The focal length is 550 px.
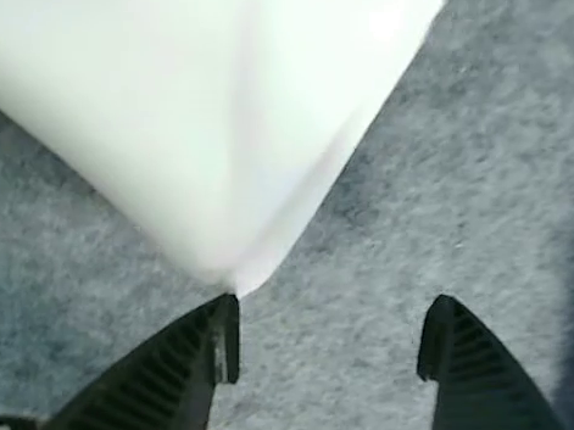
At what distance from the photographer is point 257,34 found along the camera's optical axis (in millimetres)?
130

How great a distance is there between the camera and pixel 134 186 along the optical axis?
142 mm

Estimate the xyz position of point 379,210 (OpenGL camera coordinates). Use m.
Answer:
(0.025, 0.001, -0.145)

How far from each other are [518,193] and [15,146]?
12.9 centimetres

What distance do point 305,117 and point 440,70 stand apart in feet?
0.11

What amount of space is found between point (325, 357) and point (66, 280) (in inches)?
3.02

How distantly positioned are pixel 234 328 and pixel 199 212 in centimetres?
3.7

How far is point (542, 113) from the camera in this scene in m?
0.14

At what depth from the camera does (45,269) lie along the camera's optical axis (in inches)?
5.99

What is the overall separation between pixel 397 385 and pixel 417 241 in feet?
0.16

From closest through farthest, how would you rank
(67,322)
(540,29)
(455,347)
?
(455,347) < (540,29) < (67,322)

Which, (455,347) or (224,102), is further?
(224,102)

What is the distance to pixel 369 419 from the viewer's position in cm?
17.2

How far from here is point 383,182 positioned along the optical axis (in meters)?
0.14

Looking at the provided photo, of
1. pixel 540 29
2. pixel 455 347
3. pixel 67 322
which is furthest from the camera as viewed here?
pixel 67 322

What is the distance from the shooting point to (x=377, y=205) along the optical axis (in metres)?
0.14

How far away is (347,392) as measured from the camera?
168mm

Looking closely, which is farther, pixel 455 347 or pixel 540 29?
pixel 540 29

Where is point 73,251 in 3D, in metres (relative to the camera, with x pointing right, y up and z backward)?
(-0.057, -0.010, -0.150)

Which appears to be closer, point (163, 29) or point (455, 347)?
point (455, 347)

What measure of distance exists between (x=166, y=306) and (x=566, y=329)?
0.381ft

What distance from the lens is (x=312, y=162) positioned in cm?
14.1

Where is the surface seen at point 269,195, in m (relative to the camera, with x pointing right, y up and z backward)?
(-0.004, 0.005, -0.144)
